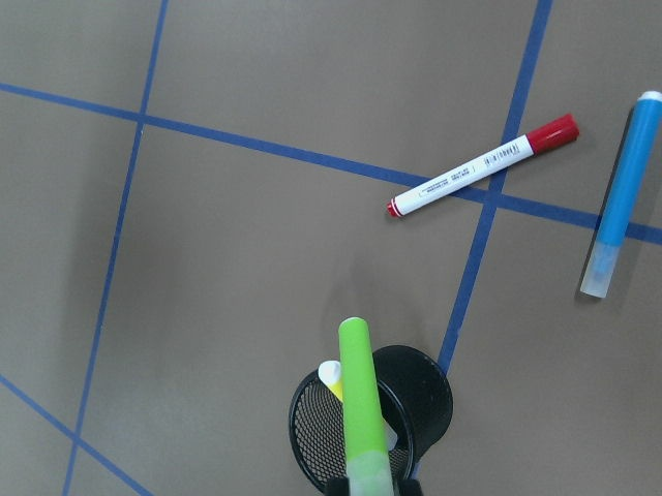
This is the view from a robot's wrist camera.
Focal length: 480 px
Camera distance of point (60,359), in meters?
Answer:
It's about 0.619 meters away.
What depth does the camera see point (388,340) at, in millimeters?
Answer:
Looks like 405 millimeters.
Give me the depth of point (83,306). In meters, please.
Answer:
Point (83,306) sits about 0.598 meters away.
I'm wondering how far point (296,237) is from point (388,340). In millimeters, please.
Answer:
The distance is about 129 millimeters.
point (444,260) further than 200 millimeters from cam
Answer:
Yes.
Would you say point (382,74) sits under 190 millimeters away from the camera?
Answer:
No.
